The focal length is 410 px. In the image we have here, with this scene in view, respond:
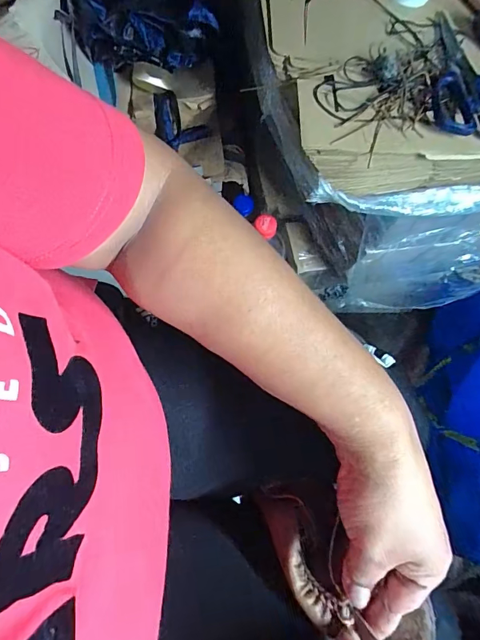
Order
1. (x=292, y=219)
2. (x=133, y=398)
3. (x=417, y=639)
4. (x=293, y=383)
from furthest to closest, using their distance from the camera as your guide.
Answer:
(x=292, y=219) > (x=417, y=639) > (x=133, y=398) > (x=293, y=383)

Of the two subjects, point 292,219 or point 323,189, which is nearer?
point 323,189

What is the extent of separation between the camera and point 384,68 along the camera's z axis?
1.266 feet

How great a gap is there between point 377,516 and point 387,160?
0.308 metres

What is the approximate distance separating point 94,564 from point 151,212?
172mm

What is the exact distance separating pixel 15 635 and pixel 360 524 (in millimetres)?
175

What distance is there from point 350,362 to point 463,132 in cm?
29.4

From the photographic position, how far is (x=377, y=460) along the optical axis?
0.236 metres

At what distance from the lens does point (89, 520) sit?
19.2cm

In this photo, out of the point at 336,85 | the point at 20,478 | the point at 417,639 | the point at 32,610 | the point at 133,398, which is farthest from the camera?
the point at 336,85

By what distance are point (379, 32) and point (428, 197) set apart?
18.5 cm

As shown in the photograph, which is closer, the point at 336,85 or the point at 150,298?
the point at 150,298

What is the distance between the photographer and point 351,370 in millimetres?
232

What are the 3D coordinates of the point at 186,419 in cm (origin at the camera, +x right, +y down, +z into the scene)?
(-4.8, 8.5, 36.3)

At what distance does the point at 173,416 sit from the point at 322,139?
11.48 inches

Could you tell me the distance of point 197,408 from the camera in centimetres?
36.2

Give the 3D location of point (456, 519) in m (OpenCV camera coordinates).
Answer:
(0.298, 0.274, 0.622)

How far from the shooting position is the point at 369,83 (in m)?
0.398

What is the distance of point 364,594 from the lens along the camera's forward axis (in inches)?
10.94

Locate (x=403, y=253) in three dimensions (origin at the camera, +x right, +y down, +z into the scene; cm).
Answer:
(21.3, -9.0, 54.9)

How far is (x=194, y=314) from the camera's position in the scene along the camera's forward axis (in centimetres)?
23.1

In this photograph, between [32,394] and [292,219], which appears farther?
[292,219]

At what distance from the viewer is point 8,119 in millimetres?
160
